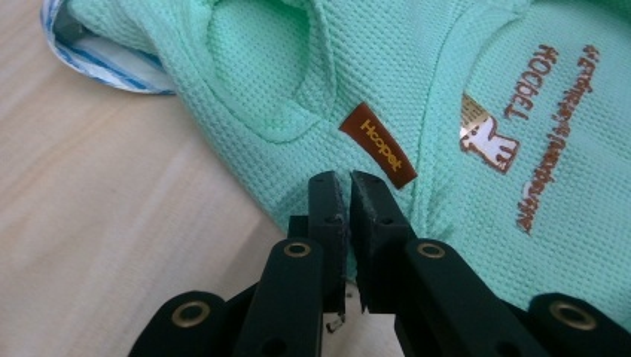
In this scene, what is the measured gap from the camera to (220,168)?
0.11 meters

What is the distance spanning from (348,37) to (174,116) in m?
0.07

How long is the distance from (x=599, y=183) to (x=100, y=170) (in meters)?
0.17

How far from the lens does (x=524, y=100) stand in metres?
0.12

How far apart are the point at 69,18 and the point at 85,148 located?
0.05 metres

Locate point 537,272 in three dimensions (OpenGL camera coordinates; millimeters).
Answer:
(66, -28, -94)

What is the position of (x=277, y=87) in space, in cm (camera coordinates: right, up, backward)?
(-1.2, 3.0, -10.5)

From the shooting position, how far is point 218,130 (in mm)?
96

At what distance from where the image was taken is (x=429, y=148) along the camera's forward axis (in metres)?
0.10

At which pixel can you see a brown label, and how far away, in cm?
[378, 146], 9.7 cm

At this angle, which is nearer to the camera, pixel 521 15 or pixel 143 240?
pixel 143 240

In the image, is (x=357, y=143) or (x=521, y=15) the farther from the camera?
(x=521, y=15)

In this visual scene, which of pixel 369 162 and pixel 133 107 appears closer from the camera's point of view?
pixel 369 162

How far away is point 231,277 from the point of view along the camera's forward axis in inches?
4.14

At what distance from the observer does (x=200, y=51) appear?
103 mm

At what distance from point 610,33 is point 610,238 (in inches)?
4.19

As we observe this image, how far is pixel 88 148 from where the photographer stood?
0.12 meters

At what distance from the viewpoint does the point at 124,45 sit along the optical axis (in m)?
0.11
